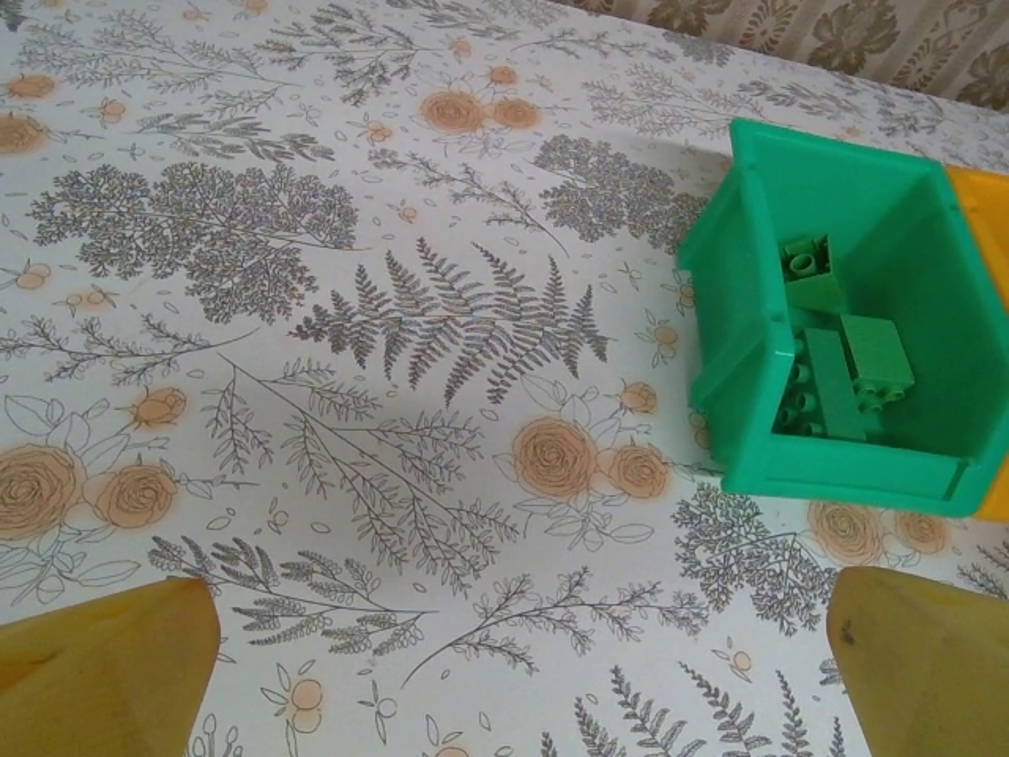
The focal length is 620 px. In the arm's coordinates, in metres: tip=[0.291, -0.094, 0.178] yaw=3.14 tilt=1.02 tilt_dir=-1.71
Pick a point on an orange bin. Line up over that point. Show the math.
Orange bin: pixel (982, 193)
Spot straight below the gripper: (429, 696)
Error right in the image: about 0.271 m
Error up in the image: about 0.230 m
Image right, in the arm's axes = (cos(yaw), sin(yaw)) = (cos(3.14), sin(3.14)) = (-1.000, 0.002)
Image up, in the arm's axes = (-sin(yaw), cos(yaw)) = (-0.002, -1.000)
Move = error right * image right + error up * image up = 0.271 * (-1.000, 0.002) + 0.230 * (-0.002, -1.000) = (-0.271, -0.229) m
Target = tip + move = (0.291, -0.094) + (-0.271, -0.229) = (0.020, -0.323) m
Distance to move = sqrt((-0.271)^2 + (-0.229)^2) = 0.355 m
Lined up before the move (within 0.02 m)? 0.355 >= 0.02, so no
